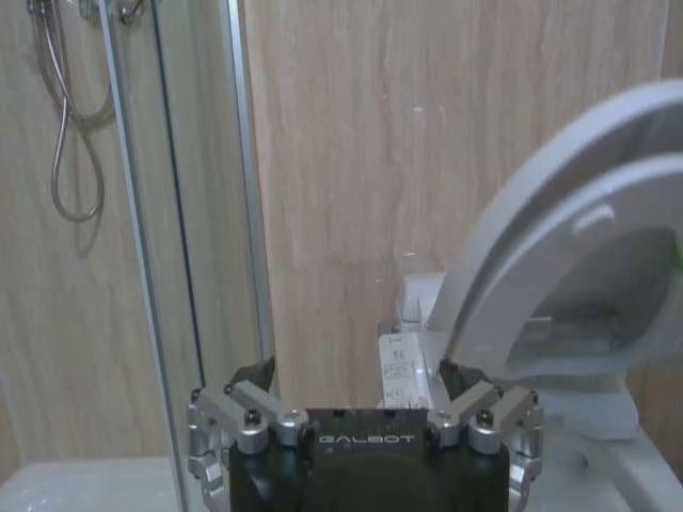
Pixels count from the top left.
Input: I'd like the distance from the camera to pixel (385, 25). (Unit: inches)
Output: 35.1
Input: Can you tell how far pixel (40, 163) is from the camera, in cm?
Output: 97.7
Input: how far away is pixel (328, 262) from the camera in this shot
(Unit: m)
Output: 0.993
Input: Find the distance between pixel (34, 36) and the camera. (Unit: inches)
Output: 36.2
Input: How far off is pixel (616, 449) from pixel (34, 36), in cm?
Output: 152.2
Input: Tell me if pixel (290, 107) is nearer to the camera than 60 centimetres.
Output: no
